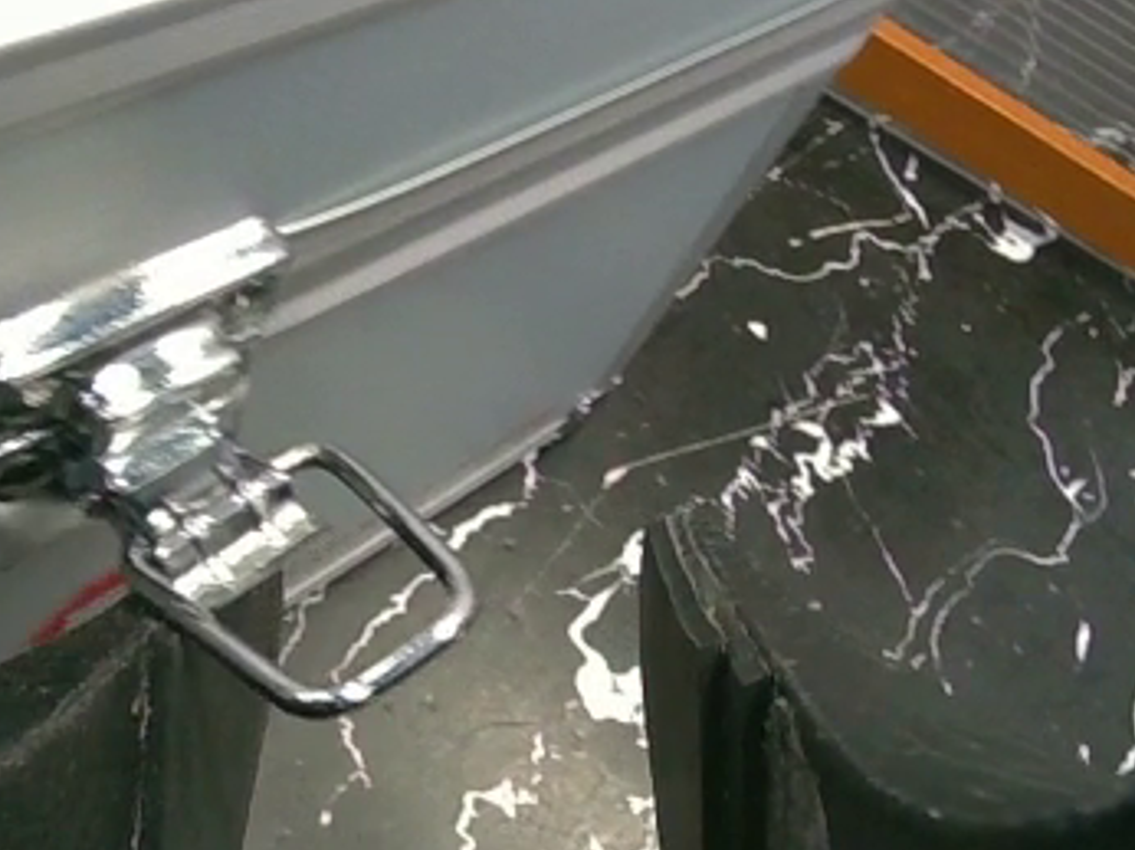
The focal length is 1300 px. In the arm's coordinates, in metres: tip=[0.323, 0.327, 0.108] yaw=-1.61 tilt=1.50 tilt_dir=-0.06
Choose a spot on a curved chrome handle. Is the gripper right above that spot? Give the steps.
Curved chrome handle: pixel (280, 680)
Going straight down, the gripper lands at: (316, 788)
Offset right in the picture: about -0.020 m
Offset up in the picture: about -0.026 m (measured parallel to the ground, though from here the point appears above the landing spot)
Picture right, in the arm's axes = (cos(yaw), sin(yaw)) = (cos(-1.61), sin(-1.61)) = (-0.039, -0.999)
Picture up, in the arm's axes = (-sin(yaw), cos(yaw)) = (0.999, -0.039)
Move = offset right * picture right + offset up * picture up = -0.020 * (-0.039, -0.999) + (-0.026) * (0.999, -0.039) = (-0.025, 0.021) m
New position = tip + move = (0.323, 0.327) + (-0.025, 0.021) = (0.298, 0.348) m
Length of the move = sqrt((-0.025)^2 + 0.021^2) = 0.033 m
Lined up (within 0.02 m)? 0.033 >= 0.02, so no
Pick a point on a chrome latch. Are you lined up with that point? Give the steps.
Chrome latch: pixel (113, 385)
Going straight down, the gripper lands at: (316, 788)
Offset right in the picture: about -0.039 m
Offset up in the picture: about -0.010 m (measured parallel to the ground, though from here the point appears above the landing spot)
Picture right, in the arm's axes = (cos(yaw), sin(yaw)) = (cos(-1.61), sin(-1.61)) = (-0.039, -0.999)
Picture up, in the arm's axes = (-sin(yaw), cos(yaw)) = (0.999, -0.039)
Move = offset right * picture right + offset up * picture up = -0.039 * (-0.039, -0.999) + (-0.010) * (0.999, -0.039) = (-0.008, 0.039) m
New position = tip + move = (0.323, 0.327) + (-0.008, 0.039) = (0.315, 0.366) m
Length of the move = sqrt((-0.008)^2 + 0.039^2) = 0.040 m
Lined up (within 0.02 m)? 0.040 >= 0.02, so no
